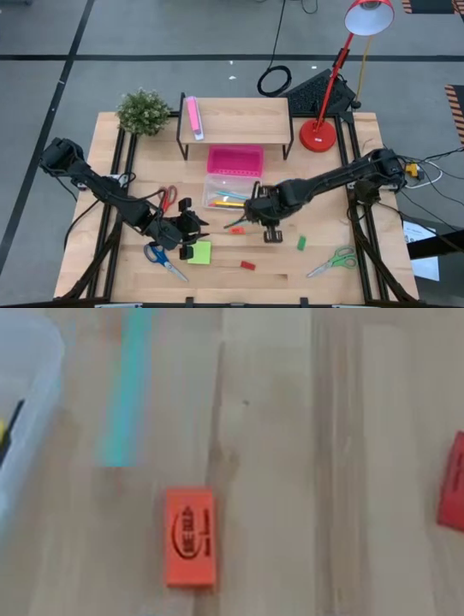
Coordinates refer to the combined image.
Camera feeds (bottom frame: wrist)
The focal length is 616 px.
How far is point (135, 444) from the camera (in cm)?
27.6
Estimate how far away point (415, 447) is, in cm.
27.7
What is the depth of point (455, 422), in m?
0.285
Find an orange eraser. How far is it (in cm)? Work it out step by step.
Pixel: (186, 539)
Edge pixels: (167, 537), (214, 537)
Span in the image = 214 - 167 = 47 px
Real span ≈ 1.9 cm
Distance = focal length × real span / span in the image = 616 × 1.9 / 47 = 24.9 cm
